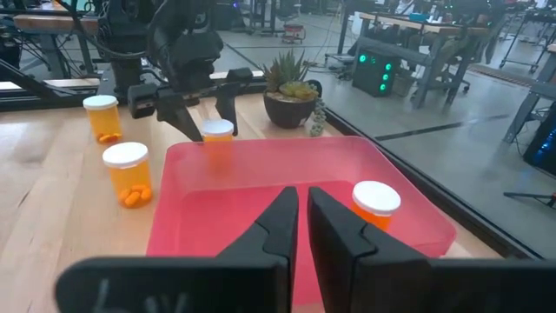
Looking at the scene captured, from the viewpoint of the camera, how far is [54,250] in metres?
0.266

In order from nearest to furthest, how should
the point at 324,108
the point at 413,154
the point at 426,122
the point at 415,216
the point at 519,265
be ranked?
the point at 519,265, the point at 415,216, the point at 324,108, the point at 413,154, the point at 426,122

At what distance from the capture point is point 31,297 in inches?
8.94

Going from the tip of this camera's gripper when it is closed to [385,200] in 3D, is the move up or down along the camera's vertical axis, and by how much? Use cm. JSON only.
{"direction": "down", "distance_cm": 2.5}

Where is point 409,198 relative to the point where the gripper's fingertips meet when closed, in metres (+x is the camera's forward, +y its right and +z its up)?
(0.188, 0.132, -0.028)

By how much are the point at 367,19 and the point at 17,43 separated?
138.90 inches

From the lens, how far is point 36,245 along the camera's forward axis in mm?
270

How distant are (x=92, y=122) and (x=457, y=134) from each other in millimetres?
3091

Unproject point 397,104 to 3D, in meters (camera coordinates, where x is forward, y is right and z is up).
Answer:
(3.292, 1.434, 0.596)

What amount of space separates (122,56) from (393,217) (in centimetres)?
53.8

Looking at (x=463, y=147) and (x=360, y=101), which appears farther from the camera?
(x=360, y=101)

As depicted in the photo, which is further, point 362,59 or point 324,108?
point 362,59

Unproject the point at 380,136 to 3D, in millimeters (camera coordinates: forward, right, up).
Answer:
(2553, 959, 175)

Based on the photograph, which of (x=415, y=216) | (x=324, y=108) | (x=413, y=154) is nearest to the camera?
(x=415, y=216)

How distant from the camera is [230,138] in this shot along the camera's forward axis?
1.243ft

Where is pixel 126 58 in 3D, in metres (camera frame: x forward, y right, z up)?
(0.535, -0.289, 0.186)

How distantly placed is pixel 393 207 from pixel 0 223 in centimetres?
39.0

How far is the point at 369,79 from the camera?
3.600m

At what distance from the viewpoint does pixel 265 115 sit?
582 millimetres

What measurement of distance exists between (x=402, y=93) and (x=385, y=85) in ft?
0.948

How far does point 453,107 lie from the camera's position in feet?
11.067

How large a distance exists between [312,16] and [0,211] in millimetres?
5166

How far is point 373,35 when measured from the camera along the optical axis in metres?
3.682

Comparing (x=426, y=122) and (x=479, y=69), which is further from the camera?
(x=479, y=69)

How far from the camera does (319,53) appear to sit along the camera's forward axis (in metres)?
4.378

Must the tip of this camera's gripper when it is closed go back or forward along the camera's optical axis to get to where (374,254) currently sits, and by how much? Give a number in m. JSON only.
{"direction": "back", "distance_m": 0.050}

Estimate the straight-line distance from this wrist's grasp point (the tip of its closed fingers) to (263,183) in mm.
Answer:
271
